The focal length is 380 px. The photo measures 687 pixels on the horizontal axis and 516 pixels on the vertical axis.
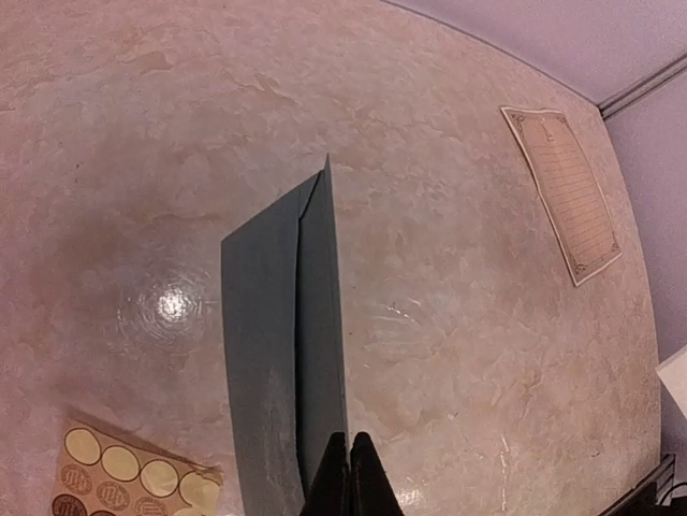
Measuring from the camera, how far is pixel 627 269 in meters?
0.50

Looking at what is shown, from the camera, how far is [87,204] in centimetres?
23.5

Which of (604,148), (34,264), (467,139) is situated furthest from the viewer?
(604,148)

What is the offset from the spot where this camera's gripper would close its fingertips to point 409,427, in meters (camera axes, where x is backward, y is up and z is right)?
(-0.193, -0.087, 0.052)

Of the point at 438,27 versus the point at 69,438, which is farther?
the point at 438,27

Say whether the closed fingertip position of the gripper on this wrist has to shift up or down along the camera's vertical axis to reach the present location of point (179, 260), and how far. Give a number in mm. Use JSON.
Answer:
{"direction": "up", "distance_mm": 49}

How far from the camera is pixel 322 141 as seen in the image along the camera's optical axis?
0.33 metres

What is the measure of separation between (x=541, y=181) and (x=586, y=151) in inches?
7.65

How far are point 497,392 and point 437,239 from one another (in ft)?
0.53

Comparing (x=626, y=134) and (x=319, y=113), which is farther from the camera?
(x=626, y=134)

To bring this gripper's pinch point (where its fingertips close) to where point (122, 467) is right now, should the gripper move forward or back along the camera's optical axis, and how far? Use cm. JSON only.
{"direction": "forward", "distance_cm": 9.9}

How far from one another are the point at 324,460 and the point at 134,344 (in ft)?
0.67

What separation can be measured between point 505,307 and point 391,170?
17.9 cm

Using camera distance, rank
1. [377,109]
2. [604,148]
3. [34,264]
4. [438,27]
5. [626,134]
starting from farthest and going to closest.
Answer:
[626,134]
[604,148]
[438,27]
[377,109]
[34,264]

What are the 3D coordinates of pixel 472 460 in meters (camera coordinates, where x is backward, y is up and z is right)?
(-0.300, -0.184, 0.117)

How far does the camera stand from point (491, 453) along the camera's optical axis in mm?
310

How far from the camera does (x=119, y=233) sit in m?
0.24

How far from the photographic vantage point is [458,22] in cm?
50.0

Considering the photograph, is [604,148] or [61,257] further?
[604,148]

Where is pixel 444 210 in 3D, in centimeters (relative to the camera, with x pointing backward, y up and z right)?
(-36.1, 4.7, 9.8)

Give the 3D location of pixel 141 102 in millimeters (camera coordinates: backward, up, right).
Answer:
(-271, 132, -172)

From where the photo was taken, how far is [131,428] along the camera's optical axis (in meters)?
0.21

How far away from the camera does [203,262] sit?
26.1 centimetres

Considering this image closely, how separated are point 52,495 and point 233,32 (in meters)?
0.43

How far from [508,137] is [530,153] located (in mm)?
40

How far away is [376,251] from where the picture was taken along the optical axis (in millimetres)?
318

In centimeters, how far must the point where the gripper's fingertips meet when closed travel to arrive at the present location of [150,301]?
19.9
